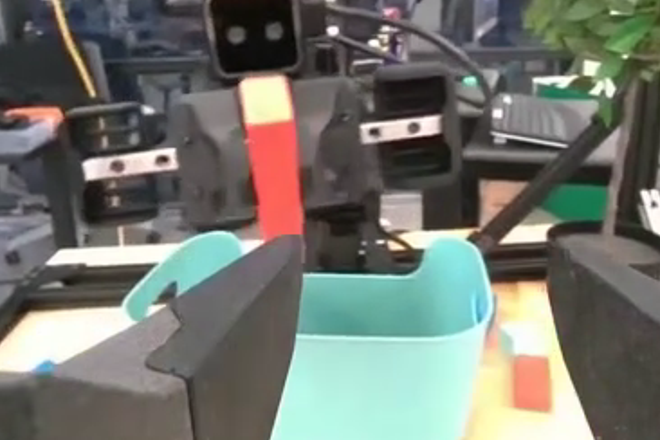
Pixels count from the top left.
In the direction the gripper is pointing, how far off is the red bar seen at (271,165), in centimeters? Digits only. 9.2
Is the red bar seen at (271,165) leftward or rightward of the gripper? left
